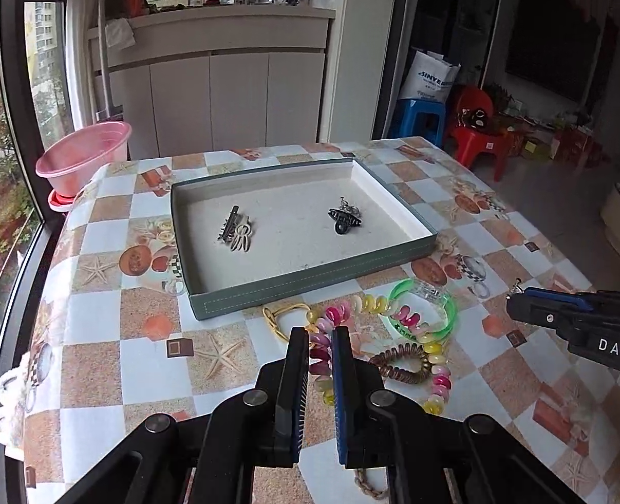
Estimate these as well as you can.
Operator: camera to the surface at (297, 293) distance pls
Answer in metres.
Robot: About 0.317 m
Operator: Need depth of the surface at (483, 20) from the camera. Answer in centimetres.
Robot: About 159.4 cm
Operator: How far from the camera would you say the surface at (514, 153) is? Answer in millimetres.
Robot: About 2348 mm
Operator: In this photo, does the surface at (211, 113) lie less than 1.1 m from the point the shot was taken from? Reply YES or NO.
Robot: NO
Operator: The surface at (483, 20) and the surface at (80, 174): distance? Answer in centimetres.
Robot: About 257.7 cm
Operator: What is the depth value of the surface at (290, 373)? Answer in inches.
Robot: About 3.4 in
